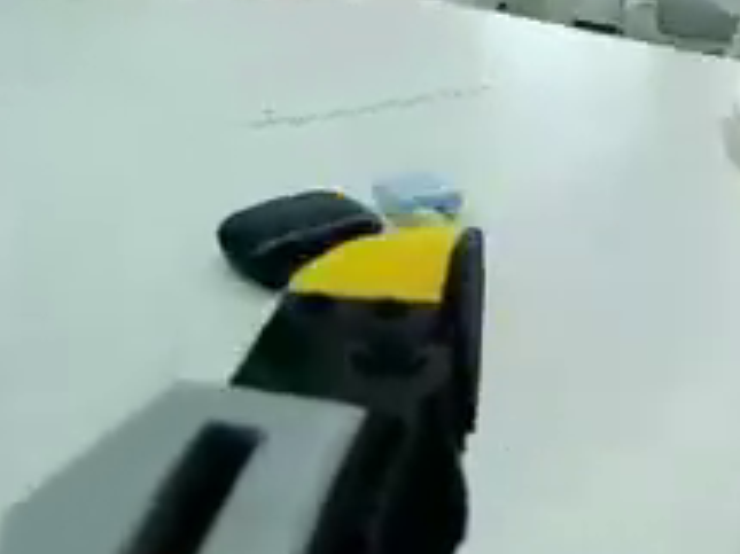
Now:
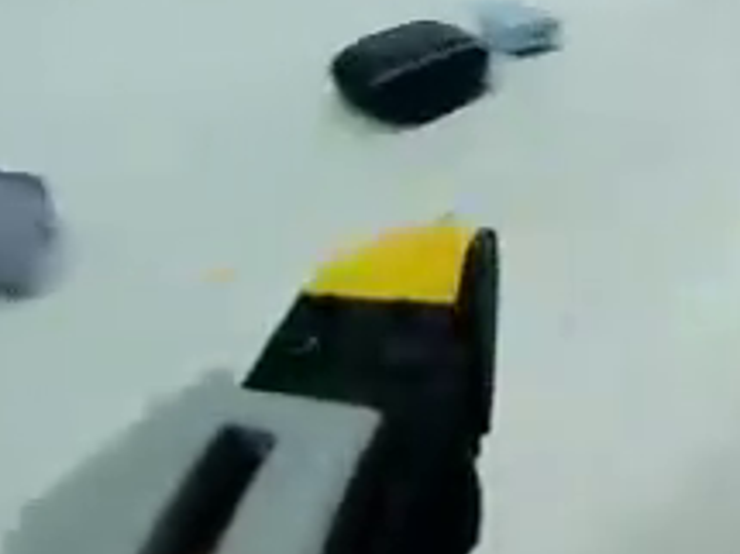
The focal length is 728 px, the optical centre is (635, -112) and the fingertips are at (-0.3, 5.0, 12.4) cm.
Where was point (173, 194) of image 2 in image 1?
[53, 331]
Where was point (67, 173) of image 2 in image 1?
out of view
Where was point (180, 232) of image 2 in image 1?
[53, 366]
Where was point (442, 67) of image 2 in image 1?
[328, 239]
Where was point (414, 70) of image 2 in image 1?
[301, 240]
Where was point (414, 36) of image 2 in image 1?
[308, 205]
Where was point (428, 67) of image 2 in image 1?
[317, 237]
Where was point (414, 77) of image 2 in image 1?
[300, 247]
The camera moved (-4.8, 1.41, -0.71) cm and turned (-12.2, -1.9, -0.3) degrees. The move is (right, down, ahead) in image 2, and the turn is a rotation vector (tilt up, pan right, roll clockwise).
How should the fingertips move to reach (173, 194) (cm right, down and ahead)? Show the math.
In image 1: (53, 331)
Lens distortion: too large to triangulate
Estimated depth ≈ 23.2 cm
Right of the camera ≈ -18.7 cm
Down from the camera ≈ 12.4 cm
From the fingertips = (right, down, depth) - fingertips = (-18.7, 12.4, 23.2) - (-0.3, 5.0, 12.4) = (-18.4, 7.4, 10.8) cm
Between the fingers? no
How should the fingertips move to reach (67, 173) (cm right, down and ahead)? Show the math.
In image 1: out of view, so can't triangulate
Estimated depth ≈ 21.9 cm
Right of the camera ≈ -24.0 cm
Down from the camera ≈ 12.0 cm
From the fingertips = (right, down, depth) - fingertips = (-24.0, 12.0, 21.9) - (-0.3, 5.0, 12.4) = (-23.7, 7.0, 9.5) cm
Between the fingers? no
